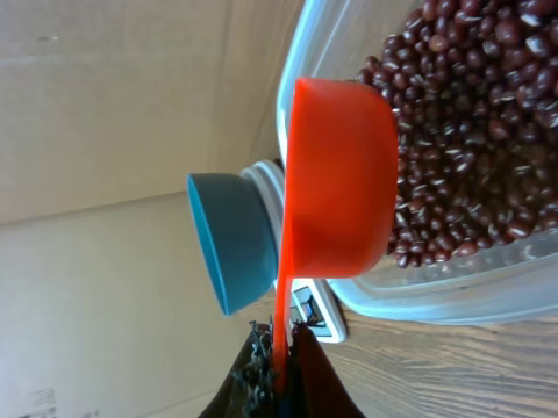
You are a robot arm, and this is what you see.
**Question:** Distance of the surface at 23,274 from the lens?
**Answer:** about 1045 millimeters

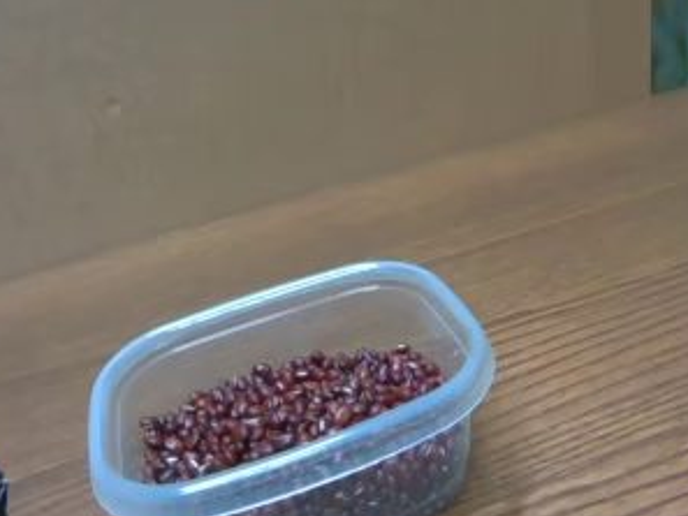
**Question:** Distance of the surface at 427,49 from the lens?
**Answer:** about 615 millimeters

